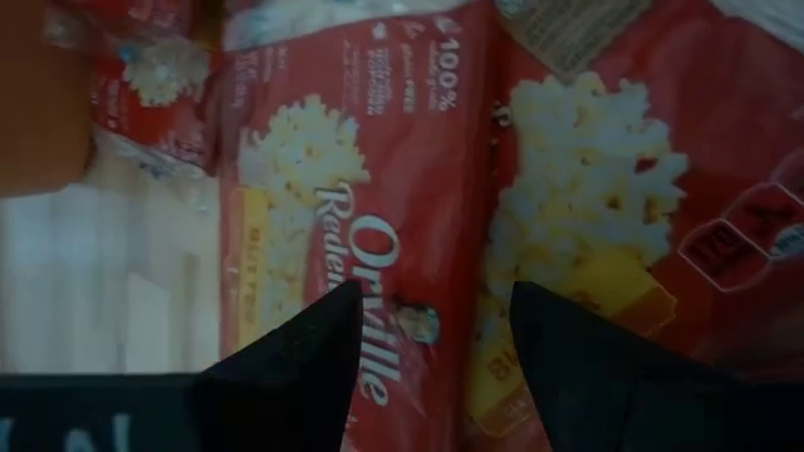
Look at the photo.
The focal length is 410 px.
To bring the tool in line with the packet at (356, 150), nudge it left.
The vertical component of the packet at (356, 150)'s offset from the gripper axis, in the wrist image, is 3.7 cm up.
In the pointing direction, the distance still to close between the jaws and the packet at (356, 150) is 2.1 cm.
